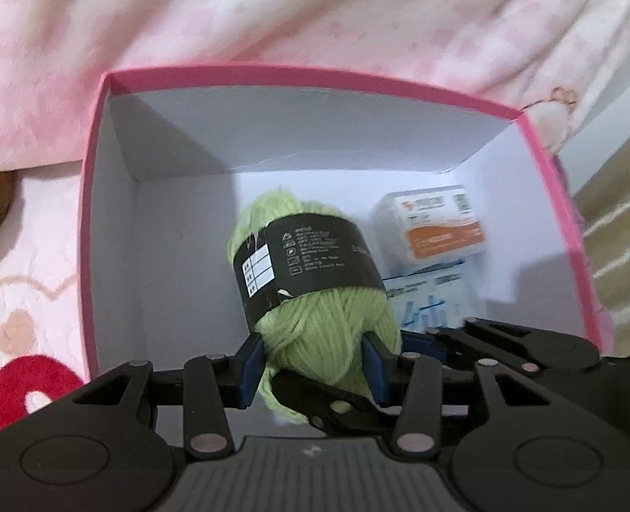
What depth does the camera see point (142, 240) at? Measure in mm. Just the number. 205
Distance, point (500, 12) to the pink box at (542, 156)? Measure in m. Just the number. 0.105
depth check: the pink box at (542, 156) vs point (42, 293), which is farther pink box at (542, 156)
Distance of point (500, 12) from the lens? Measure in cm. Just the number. 17.1
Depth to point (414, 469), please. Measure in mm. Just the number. 53
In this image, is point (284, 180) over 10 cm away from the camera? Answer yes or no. yes
